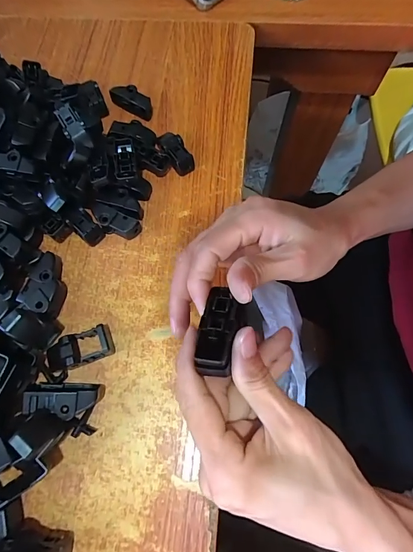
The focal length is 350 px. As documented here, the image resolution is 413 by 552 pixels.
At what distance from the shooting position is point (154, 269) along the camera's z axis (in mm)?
294

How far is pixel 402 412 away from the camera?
1.228ft

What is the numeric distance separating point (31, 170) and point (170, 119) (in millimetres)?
147

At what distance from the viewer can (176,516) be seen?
0.786ft

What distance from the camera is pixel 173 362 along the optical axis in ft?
0.891

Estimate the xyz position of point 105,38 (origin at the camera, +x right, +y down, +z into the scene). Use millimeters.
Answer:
(-117, -273, 379)

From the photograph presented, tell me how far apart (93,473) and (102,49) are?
41.4cm

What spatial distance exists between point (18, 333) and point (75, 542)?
0.458ft

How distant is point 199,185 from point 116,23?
0.243 meters

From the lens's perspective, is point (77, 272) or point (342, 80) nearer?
point (77, 272)

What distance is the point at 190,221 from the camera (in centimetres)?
30.8

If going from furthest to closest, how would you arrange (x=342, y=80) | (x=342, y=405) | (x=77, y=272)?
(x=342, y=80), (x=342, y=405), (x=77, y=272)

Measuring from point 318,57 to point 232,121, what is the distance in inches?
7.24

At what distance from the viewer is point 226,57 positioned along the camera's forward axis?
0.364m

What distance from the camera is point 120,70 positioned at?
366 mm

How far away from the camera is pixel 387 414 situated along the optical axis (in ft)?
1.239

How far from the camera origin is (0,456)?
0.207 m

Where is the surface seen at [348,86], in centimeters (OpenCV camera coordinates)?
(19.1, -25.9, 47.9)

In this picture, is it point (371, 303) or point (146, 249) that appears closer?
point (146, 249)

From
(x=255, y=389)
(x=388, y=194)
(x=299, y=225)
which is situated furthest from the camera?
(x=388, y=194)

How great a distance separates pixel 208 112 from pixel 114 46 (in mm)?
145

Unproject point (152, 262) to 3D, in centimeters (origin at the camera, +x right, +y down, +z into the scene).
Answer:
(-4.7, -1.2, 29.6)

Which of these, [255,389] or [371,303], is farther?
[371,303]
